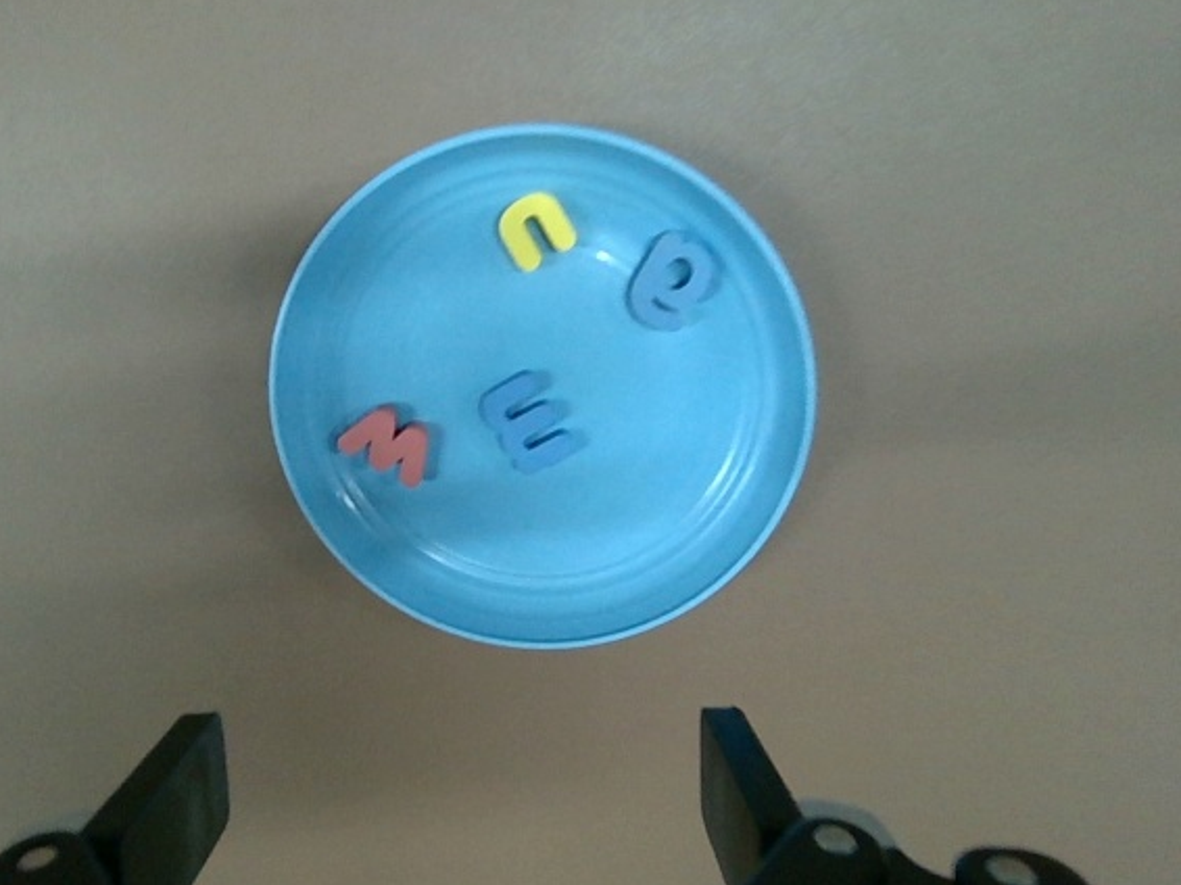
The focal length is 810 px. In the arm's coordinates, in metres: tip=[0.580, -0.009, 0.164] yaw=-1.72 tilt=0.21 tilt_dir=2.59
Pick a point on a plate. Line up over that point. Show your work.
Plate: at (535, 552)
Spot straight below the gripper: (520, 455)
Error right in the picture ≈ 0.005 m
Error up in the picture ≈ -0.043 m
Picture right, in the arm's axes = (cos(yaw), sin(yaw)) = (cos(-1.72), sin(-1.72)) = (-0.149, -0.989)
Picture up, in the arm's axes = (-sin(yaw), cos(yaw)) = (0.989, -0.149)
Move = error right × picture right + error up × picture up = 0.005 × (-0.149, -0.989) + (-0.043) × (0.989, -0.149) = (-0.043, 0.001) m
New position = tip + move = (0.580, -0.009) + (-0.043, 0.001) = (0.537, -0.008) m
Distance to move = √((-0.043)² + 0.001²) = 0.043 m
Lined up before the move (within 0.02 m)? 0.043 ≥ 0.02, so no
